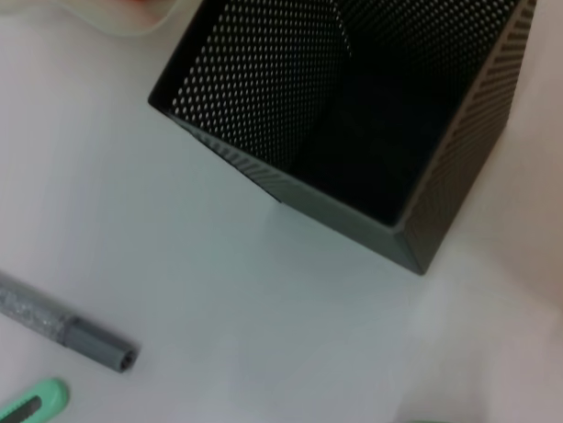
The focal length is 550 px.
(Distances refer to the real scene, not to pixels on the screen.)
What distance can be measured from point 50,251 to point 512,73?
0.722 feet

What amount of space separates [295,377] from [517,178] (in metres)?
0.119

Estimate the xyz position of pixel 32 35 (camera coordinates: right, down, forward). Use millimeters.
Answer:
(-136, -97, 310)

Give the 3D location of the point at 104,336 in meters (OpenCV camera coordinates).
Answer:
(-0.077, 0.054, 0.247)

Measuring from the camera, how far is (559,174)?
0.215 metres

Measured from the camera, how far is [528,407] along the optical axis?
7.91 inches

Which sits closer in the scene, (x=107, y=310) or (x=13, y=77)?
(x=107, y=310)

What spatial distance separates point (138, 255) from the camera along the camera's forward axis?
26.1cm

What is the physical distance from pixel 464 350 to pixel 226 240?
0.109 metres

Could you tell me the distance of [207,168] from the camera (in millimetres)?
261

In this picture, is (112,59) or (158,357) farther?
(112,59)

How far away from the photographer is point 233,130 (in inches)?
7.34

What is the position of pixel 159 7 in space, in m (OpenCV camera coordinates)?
(-0.060, -0.100, 0.275)

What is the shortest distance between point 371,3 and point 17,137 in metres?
0.203

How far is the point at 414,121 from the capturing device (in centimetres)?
23.4

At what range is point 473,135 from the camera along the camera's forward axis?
160 millimetres

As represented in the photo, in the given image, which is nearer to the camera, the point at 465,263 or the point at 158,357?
the point at 465,263

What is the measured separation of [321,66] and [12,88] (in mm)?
183

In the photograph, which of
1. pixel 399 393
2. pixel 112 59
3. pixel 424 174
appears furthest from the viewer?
pixel 112 59

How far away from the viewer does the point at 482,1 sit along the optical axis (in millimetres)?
157

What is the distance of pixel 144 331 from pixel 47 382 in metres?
0.049

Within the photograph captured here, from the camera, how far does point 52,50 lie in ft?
0.996

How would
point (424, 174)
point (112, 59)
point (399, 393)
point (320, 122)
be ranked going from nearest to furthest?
point (424, 174), point (399, 393), point (320, 122), point (112, 59)
